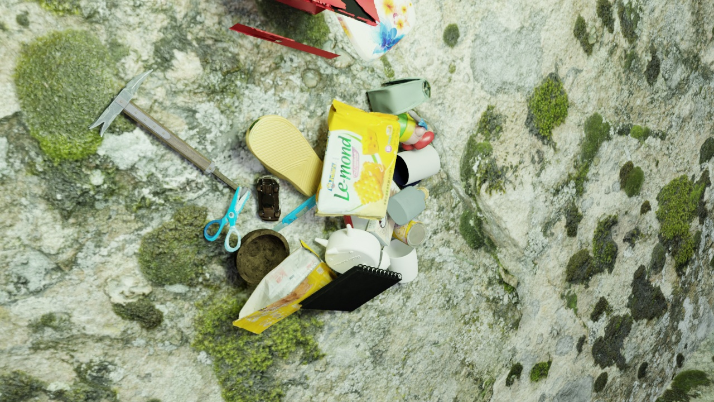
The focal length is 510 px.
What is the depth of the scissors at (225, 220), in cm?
103.9
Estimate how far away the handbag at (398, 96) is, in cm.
115.0
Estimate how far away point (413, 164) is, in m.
1.226
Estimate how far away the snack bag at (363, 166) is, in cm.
109.6
